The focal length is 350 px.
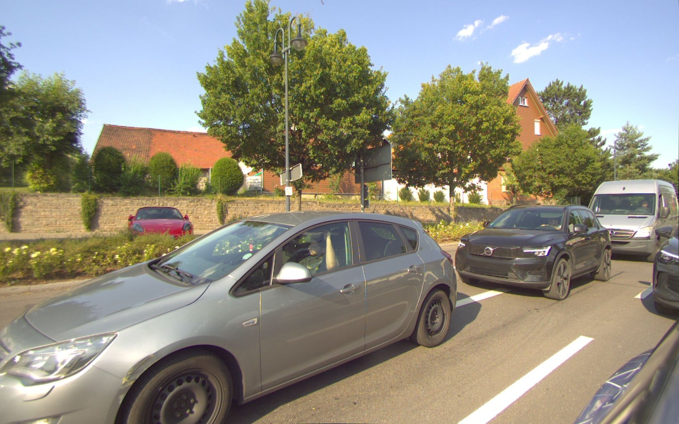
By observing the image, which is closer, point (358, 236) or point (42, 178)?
point (358, 236)

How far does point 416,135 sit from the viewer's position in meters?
18.6

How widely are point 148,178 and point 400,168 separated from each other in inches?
595

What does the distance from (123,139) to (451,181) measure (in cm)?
3487

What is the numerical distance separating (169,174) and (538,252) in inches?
811

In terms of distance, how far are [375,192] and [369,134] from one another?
16.2 m

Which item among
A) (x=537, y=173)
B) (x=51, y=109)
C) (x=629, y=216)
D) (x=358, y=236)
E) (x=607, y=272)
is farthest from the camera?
(x=537, y=173)

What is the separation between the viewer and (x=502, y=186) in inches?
1377

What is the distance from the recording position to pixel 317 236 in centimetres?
333

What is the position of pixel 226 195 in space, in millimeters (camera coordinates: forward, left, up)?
(22862, 7071, 809)

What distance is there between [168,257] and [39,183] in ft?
69.0

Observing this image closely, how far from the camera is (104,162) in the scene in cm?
1982

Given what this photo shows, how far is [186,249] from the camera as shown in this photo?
3419 mm

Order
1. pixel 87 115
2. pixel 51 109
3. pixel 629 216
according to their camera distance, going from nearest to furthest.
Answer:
pixel 629 216 → pixel 51 109 → pixel 87 115

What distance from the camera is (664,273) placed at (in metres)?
4.86

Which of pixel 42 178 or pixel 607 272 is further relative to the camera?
pixel 42 178

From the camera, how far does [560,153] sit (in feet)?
73.6

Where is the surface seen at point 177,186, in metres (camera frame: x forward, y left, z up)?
(21.34, 9.55, 1.26)

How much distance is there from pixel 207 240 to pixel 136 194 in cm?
2010

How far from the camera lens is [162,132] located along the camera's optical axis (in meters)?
41.2

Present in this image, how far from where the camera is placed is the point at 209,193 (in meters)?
22.7

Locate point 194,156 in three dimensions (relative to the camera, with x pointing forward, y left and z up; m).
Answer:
(38.27, 15.31, 5.37)

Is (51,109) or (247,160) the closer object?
(247,160)
